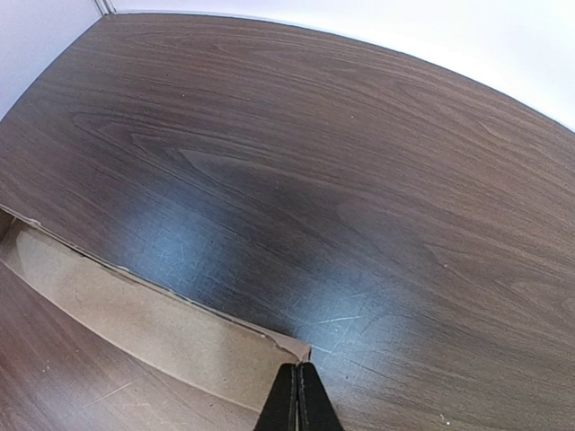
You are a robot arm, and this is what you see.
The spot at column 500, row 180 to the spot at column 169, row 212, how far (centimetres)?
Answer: 32.9
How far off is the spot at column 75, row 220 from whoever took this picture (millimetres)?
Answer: 309
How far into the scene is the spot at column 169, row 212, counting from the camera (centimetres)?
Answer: 29.0
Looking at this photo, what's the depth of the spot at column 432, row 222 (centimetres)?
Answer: 24.2
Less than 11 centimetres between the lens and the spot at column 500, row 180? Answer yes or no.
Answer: No
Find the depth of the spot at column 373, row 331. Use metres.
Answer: 0.216
